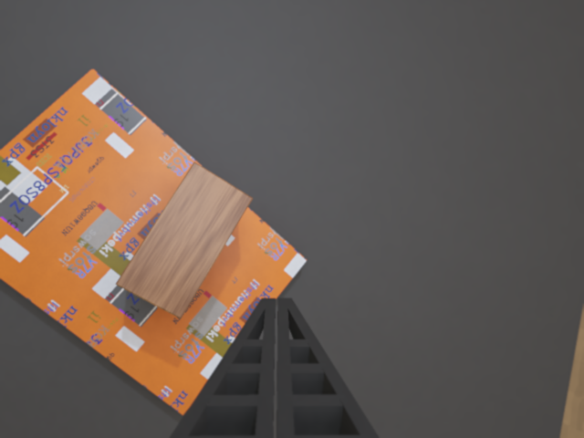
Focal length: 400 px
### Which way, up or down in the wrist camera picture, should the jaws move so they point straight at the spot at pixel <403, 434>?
down

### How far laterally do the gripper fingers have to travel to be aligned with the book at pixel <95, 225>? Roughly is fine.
left: 122 mm

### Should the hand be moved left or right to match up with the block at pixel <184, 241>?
left

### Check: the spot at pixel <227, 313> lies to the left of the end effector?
yes

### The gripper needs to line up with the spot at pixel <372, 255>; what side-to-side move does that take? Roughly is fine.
right: 81 mm

